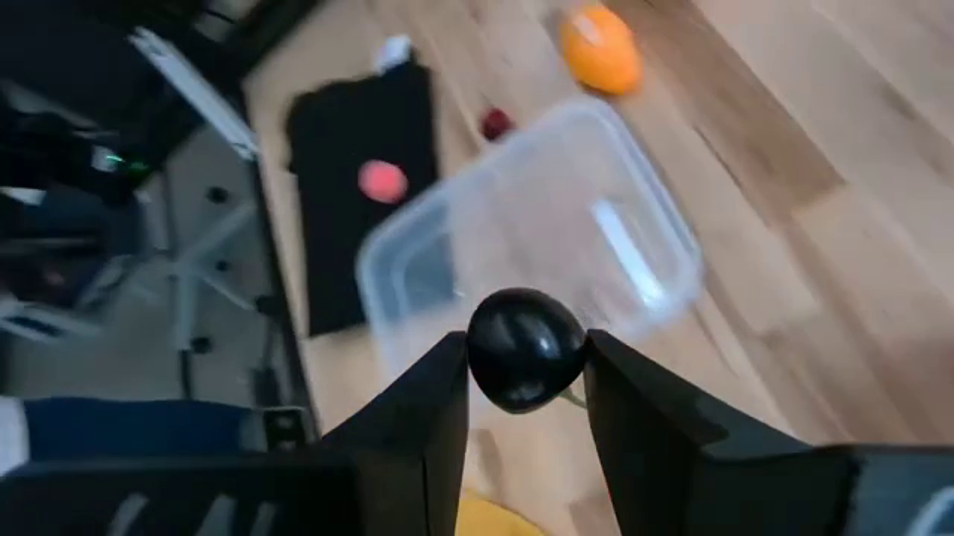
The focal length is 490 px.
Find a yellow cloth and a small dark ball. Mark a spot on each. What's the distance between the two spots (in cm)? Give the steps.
Yellow cloth: at (474, 506), depth ≈ 31.4 cm
Small dark ball: at (525, 329), depth ≈ 9.9 cm
Difference across the image ≈ 14.3 cm
Depth difference = 31.4 - 9.9 = 21.5 cm
Straight-line distance = √(difference across the image² + depth difference²) = √(14.3² + 21.5²) = 25.8 cm
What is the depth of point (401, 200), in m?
0.400
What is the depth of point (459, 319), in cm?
35.6
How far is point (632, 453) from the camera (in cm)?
7.7
